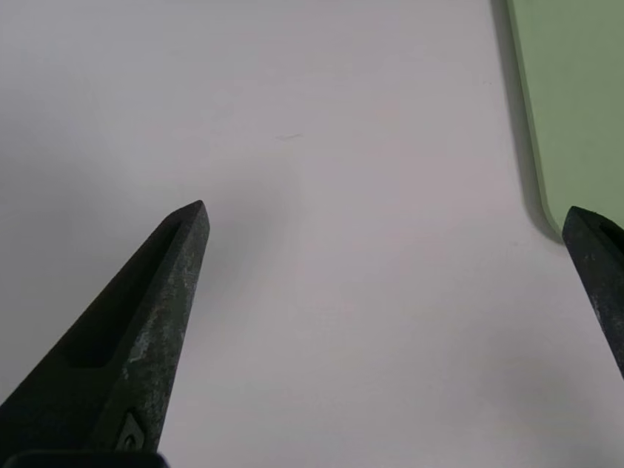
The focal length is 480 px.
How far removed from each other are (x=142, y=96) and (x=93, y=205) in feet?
0.238

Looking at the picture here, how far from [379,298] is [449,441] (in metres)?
0.092

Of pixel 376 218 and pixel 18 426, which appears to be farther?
pixel 376 218

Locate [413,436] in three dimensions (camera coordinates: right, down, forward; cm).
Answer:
(5.9, 11.7, 27.0)

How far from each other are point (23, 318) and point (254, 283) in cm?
13.1

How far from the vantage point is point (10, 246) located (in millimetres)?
288

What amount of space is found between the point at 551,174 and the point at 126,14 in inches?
11.28

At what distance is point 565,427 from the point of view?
0.270 metres

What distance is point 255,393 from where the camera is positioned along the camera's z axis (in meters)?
0.275

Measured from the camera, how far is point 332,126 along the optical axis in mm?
298

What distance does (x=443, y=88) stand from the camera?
30.1 cm

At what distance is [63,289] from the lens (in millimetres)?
284

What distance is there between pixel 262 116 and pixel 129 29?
10.1cm

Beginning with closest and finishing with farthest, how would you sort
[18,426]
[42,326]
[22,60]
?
[18,426], [42,326], [22,60]

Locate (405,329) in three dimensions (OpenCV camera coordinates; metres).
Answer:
(0.056, 0.057, 0.279)

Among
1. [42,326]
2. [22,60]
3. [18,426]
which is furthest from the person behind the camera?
[22,60]

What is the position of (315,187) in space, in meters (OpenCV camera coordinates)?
(0.003, -0.028, 0.292)

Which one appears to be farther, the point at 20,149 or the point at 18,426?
the point at 20,149

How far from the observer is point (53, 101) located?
0.988ft

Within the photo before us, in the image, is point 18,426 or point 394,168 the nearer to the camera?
point 18,426

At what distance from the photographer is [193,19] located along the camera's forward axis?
12.17 inches

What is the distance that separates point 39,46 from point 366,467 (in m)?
0.320

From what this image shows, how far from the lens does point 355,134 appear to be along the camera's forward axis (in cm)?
29.7
